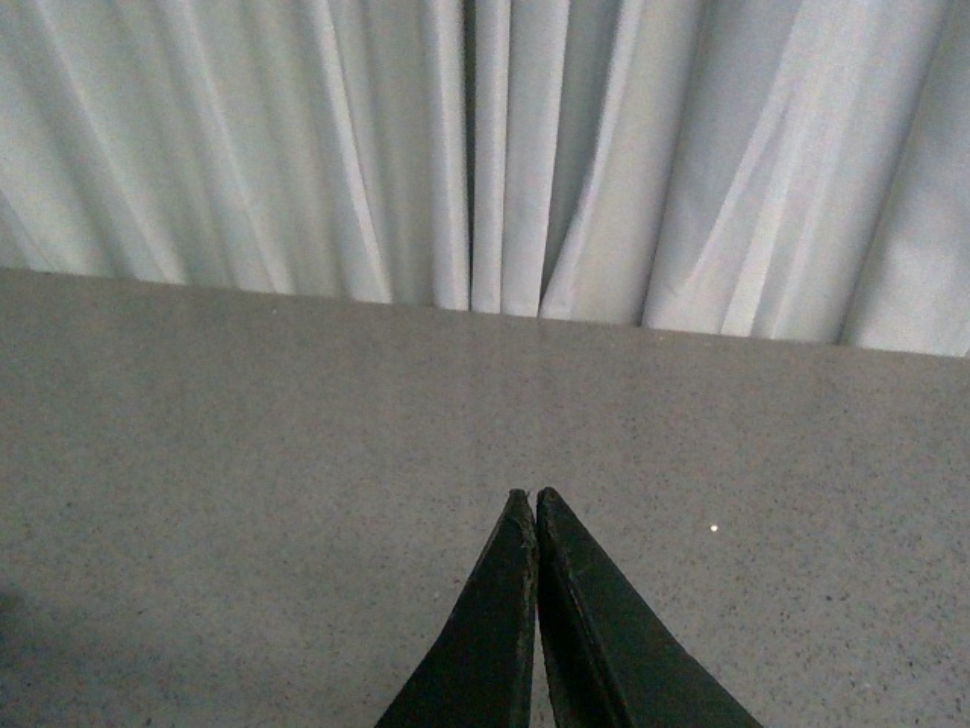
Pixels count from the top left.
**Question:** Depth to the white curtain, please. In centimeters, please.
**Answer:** Somewhere near 46.4 cm.

